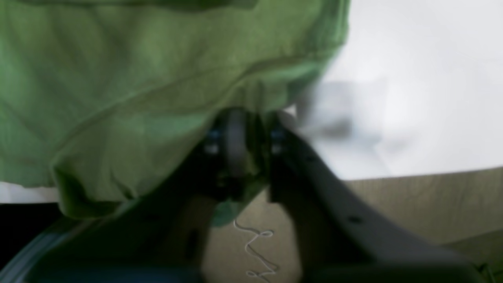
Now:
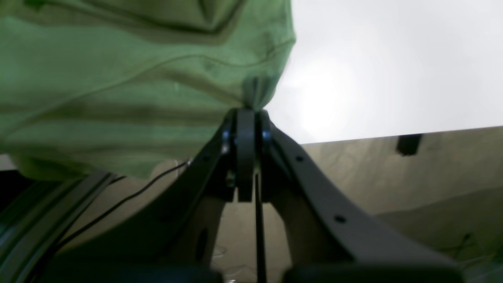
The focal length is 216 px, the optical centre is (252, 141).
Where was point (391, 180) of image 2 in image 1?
[487, 197]
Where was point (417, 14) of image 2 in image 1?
out of view
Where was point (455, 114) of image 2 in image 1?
out of view
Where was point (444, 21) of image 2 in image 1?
out of view
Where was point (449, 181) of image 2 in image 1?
out of view
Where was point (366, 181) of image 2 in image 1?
[450, 198]
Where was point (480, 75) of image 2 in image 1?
out of view
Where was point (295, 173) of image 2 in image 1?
on the gripper
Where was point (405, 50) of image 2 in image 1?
out of view
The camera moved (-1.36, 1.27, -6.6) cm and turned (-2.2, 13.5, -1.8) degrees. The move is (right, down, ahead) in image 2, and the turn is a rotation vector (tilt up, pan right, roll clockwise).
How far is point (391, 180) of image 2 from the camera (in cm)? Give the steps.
In image 1: (487, 197)
Lens distortion: too large to triangulate
Depth ≈ 103.2 cm
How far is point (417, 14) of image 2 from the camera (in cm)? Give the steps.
In image 1: out of view, so can't triangulate
Depth ≈ 15.4 cm
